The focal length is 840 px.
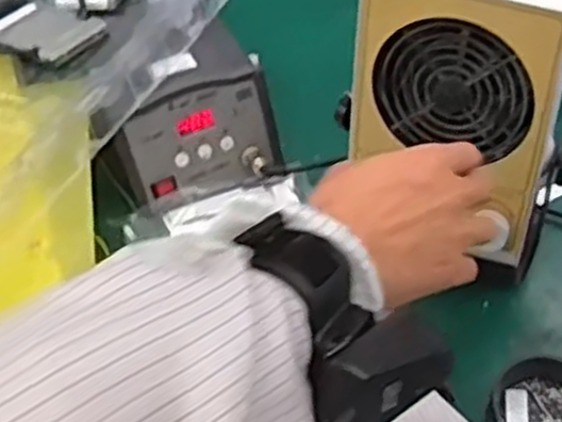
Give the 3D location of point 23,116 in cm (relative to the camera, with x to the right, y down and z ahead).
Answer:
(-18.5, -7.2, 66.4)

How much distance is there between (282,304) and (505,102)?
292 mm

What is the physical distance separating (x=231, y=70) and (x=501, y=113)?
25.0 cm

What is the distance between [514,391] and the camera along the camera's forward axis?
579 mm

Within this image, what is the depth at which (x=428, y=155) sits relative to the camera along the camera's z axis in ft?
1.44

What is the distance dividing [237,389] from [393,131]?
13.86 inches

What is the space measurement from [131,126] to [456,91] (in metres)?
0.27

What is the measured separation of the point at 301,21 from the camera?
114.2cm

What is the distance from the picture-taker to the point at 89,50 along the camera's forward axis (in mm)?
705

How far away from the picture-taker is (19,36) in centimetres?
71.3

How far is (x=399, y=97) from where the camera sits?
0.57 meters

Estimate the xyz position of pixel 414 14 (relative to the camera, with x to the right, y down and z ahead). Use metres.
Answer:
(0.086, -0.127, 0.529)

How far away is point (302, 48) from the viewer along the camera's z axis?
1156 millimetres

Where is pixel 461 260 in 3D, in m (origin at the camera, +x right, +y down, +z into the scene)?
(0.097, 0.027, 0.444)

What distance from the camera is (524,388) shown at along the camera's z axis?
582 millimetres

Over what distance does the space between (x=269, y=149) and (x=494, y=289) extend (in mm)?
226

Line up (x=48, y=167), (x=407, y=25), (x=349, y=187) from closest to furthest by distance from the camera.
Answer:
1. (x=349, y=187)
2. (x=407, y=25)
3. (x=48, y=167)

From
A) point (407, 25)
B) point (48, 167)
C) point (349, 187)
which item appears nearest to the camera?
point (349, 187)

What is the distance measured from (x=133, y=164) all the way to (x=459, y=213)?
33.3 cm

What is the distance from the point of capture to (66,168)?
61.9 centimetres

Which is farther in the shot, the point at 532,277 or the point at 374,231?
the point at 532,277

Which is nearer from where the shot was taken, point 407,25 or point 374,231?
point 374,231

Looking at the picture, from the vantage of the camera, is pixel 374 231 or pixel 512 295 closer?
pixel 374 231
